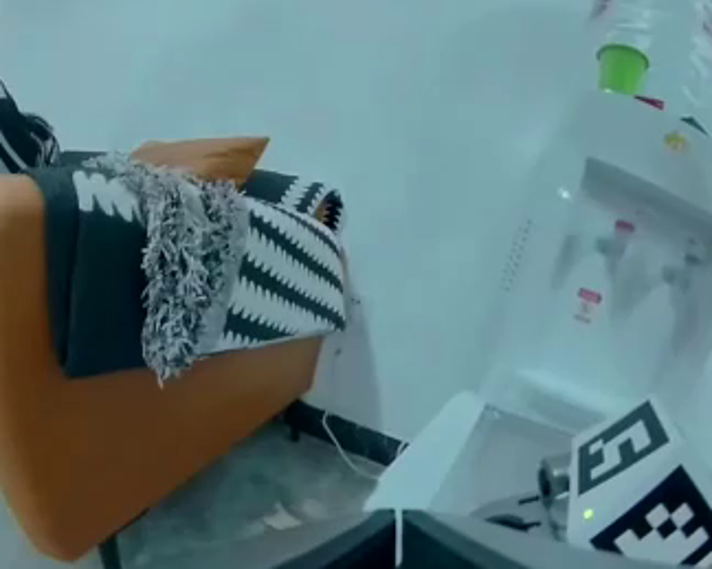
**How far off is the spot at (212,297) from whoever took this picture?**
Roughly 13.1 inches.

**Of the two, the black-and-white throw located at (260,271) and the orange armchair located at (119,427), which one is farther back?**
The farther one is the black-and-white throw.

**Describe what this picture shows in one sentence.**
An orange seat draped with a fringed, dark and white patterned throw stands by a pale wall, with a white water dispenser to the right and a gripper at the bottom edge.

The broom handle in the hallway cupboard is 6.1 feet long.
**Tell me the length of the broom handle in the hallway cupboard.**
The broom handle is 6.1 feet long.

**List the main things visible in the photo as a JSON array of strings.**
["orange seat", "patterned throw with fringe", "orange cushion", "white water dispenser", "green cup-shaped object", "white block with black-and-white markers", "white wall", "cable", "gripper fingers"]

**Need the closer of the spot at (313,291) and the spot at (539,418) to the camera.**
The spot at (539,418) is nearer.

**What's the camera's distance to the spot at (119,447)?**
11.7 inches, roughly.

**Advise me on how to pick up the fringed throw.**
Grasp a thick fold of the fabric and lift slowly so the fringe doesn't snag.

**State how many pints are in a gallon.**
Eight pints

